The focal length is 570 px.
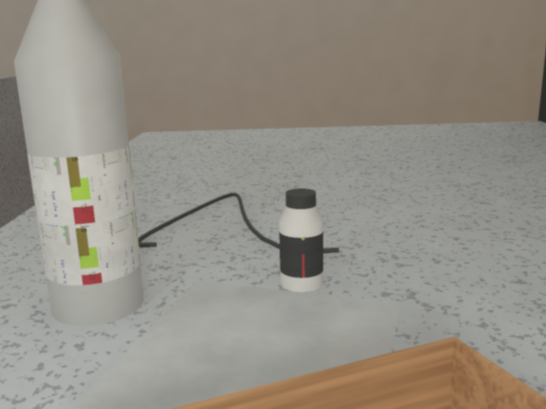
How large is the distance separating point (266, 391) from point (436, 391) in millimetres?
99

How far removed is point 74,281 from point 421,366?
1.044ft

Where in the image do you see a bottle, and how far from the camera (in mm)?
(301, 242), 548 mm

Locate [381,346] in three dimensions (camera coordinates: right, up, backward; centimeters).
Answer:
(8.7, -11.5, -46.4)

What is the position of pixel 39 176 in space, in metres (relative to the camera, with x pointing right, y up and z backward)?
(-0.198, 0.024, -0.470)

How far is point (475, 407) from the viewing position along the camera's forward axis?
290mm

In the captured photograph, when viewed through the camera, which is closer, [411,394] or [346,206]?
[411,394]

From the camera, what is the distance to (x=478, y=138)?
1334 mm

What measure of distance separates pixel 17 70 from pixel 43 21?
4.6 centimetres

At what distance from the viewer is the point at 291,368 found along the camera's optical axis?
434 mm

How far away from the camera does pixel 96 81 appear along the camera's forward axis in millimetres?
454

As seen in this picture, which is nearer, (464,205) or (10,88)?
(464,205)

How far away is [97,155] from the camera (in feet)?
1.534

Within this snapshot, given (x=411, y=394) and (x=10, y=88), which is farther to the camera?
(x=10, y=88)

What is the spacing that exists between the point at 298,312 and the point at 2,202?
0.963 metres

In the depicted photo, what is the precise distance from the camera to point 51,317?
518 mm

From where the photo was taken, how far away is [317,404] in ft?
0.897

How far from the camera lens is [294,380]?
265 mm
